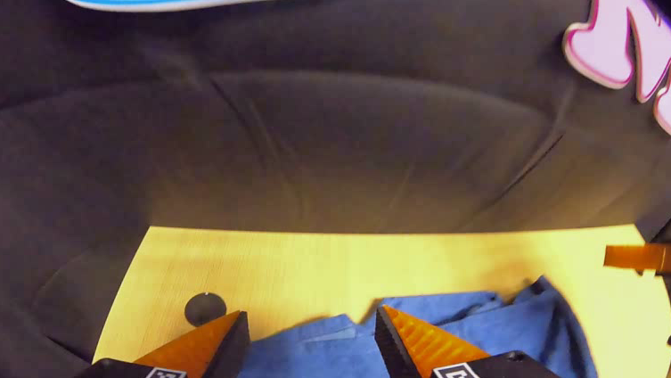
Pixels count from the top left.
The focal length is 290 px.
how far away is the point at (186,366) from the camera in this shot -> approx. 7.3 centimeters
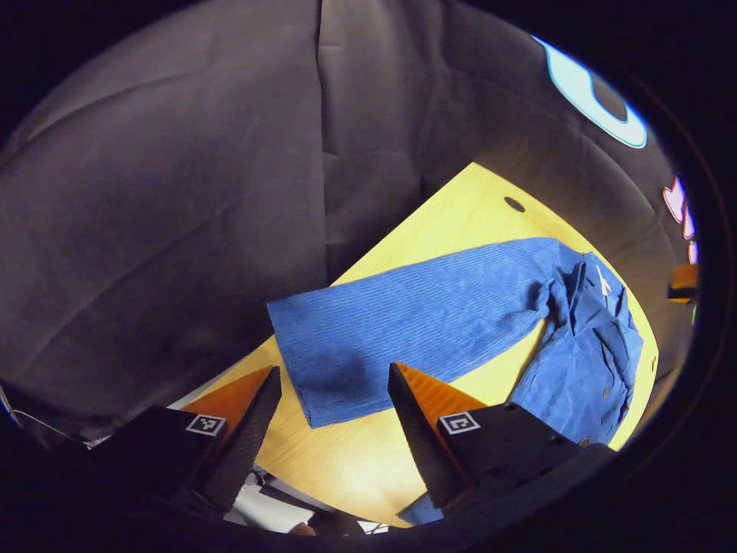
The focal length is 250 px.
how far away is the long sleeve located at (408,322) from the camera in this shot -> approx. 24.3 centimeters
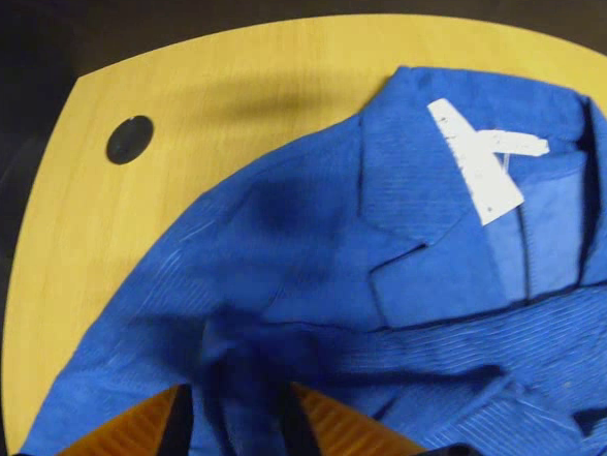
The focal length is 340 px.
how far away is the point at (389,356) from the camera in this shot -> approx. 15.8 centimeters
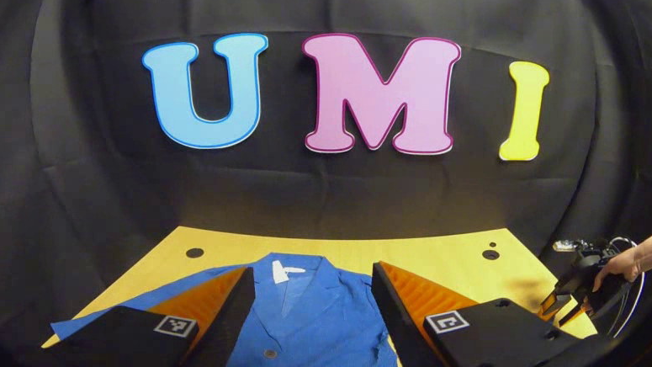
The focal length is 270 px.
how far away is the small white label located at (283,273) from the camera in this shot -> approx. 63.9 centimeters
